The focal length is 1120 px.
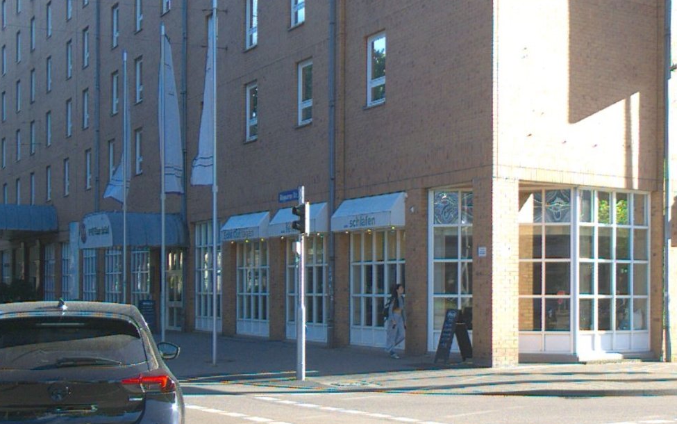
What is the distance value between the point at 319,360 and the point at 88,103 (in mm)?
31125

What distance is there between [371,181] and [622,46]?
687 cm

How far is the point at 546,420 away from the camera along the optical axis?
14547mm

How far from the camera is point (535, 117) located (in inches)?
973

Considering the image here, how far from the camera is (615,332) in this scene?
1033 inches

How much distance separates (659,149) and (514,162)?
477 centimetres

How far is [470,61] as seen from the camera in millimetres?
24834

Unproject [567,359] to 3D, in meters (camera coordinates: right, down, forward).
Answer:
(5.20, 3.17, 25.34)

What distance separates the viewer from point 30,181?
63748 millimetres

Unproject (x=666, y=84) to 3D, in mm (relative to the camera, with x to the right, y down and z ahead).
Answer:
(7843, -2902, 27065)

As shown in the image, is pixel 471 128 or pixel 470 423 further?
pixel 471 128

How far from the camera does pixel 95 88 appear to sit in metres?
51.5

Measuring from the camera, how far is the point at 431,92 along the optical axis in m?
26.2

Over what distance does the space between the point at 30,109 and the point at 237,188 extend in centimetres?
3139

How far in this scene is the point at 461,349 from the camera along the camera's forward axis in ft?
85.6

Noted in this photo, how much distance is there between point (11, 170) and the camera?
225ft

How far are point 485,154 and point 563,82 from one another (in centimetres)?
269

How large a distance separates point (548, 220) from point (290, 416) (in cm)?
1244

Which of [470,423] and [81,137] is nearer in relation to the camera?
[470,423]

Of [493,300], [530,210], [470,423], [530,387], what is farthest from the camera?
[530,210]

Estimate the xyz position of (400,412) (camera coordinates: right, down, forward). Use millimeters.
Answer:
(883, 2717, 15815)

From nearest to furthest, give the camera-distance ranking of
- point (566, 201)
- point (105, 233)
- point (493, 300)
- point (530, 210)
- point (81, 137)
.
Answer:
point (493, 300), point (566, 201), point (530, 210), point (105, 233), point (81, 137)

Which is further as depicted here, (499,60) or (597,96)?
(597,96)
